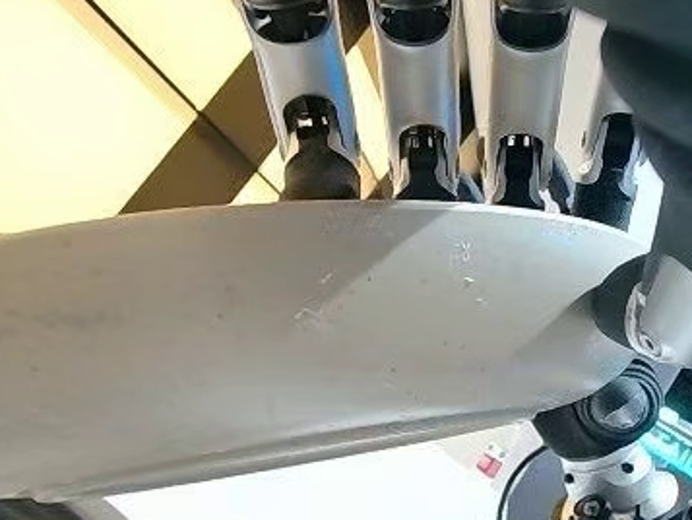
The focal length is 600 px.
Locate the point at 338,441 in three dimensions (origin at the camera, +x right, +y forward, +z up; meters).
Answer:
(-0.001, 0.093, -0.028)

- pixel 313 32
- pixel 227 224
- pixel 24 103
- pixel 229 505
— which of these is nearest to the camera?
pixel 227 224

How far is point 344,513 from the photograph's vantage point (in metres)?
0.662

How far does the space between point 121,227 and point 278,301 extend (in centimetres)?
1.9

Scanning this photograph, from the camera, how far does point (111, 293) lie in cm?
7.7

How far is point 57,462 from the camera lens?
9.1 centimetres

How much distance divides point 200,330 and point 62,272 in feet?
0.052

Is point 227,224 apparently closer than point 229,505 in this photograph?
Yes

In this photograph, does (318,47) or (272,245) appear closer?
(272,245)

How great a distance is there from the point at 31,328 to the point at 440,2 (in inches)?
3.30

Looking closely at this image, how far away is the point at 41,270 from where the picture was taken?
76 millimetres

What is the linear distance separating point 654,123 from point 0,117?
2.431ft

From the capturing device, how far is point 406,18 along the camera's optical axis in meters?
0.117

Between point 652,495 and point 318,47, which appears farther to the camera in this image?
point 652,495

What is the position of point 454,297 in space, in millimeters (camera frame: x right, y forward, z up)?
(15, 83, -5)

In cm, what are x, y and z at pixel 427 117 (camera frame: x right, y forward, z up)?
(1.9, 14.3, 3.3)

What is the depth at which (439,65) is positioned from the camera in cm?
13.2

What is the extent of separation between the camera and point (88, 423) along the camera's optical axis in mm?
86

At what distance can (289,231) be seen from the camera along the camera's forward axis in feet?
0.248

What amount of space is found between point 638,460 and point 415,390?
256 millimetres

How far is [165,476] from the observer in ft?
0.321

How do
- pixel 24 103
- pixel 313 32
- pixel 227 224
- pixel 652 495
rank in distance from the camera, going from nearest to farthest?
pixel 227 224 < pixel 313 32 < pixel 652 495 < pixel 24 103

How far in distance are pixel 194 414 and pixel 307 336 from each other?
0.019m
